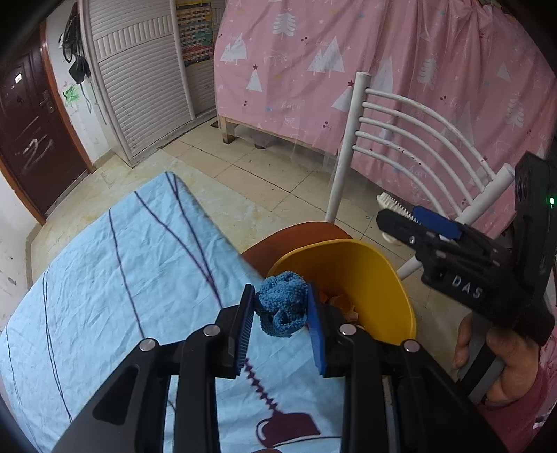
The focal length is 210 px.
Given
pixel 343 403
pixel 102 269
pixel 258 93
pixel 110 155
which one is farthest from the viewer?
pixel 110 155

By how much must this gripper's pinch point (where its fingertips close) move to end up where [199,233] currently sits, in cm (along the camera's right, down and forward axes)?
(-8.0, -3.9, 7.4)

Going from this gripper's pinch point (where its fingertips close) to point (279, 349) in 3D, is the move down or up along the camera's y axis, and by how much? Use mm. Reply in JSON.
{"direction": "down", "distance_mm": 52}

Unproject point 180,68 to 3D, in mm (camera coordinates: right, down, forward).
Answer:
(-853, -1452, 1256)

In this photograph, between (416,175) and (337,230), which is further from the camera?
(416,175)

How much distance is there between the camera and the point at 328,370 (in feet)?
0.21

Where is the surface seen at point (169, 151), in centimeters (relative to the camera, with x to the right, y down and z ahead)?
(-96.7, -75.9, 159.2)

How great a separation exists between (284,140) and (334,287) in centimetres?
110.2

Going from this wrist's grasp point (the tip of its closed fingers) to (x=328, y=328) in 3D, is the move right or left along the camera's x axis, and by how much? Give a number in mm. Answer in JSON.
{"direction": "right", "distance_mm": 21}

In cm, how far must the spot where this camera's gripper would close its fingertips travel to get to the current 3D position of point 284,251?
44.8

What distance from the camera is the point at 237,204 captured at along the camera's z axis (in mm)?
1236

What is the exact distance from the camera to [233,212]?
47.19 inches

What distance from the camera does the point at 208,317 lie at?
161 millimetres

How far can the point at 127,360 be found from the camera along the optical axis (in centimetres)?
5.4

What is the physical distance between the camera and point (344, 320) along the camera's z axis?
88mm

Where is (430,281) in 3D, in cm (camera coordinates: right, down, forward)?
(8.1, 2.4, 9.2)

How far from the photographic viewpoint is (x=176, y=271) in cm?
18.2

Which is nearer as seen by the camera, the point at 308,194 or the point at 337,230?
the point at 337,230

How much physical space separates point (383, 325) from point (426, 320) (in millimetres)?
823

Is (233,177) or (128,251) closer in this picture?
(128,251)

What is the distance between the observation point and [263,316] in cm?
11.2

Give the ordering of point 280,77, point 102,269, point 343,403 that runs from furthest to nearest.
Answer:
point 280,77 > point 102,269 > point 343,403

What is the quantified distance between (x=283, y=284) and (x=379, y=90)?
3.507ft

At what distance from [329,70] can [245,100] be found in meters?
0.59

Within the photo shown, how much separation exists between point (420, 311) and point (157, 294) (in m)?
1.17

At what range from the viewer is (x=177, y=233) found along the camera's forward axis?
0.20 meters

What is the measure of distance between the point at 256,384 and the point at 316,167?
4.107 feet
